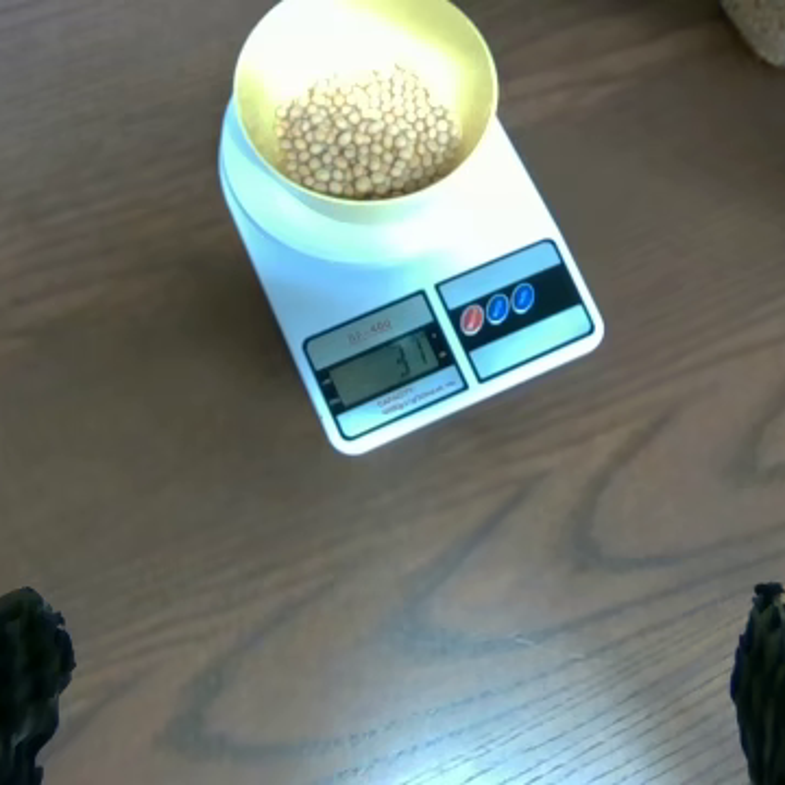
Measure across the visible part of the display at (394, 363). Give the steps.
True size ≈ 5.1 cm
Edges: (337, 389), (430, 347)
Apparent size = √((430 - 337)² + (389 - 347)²) = 102 px
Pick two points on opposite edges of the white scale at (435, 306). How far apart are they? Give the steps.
True size ≈ 14.9 cm
Edges: (266, 292), (528, 178)
Apparent size = √((528 - 266)² + (292 - 178)²) = 286 px
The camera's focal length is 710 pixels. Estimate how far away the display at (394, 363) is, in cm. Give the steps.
Depth = focal length × true size / apparent size = 710 × 5.1 / 102 = 35.5 cm
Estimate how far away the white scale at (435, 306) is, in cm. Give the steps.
Depth = focal length × true size / apparent size = 710 × 14.9 / 286 = 37.0 cm
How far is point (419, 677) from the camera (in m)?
0.334
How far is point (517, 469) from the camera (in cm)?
35.9
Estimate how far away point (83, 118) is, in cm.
40.5
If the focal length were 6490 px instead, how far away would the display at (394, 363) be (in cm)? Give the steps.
Depth = focal length × true size / apparent size = 6490 × 5.1 / 102 = 324.5 cm
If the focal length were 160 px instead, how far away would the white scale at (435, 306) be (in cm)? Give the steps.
Depth = focal length × true size / apparent size = 160 × 14.9 / 286 = 8.3 cm
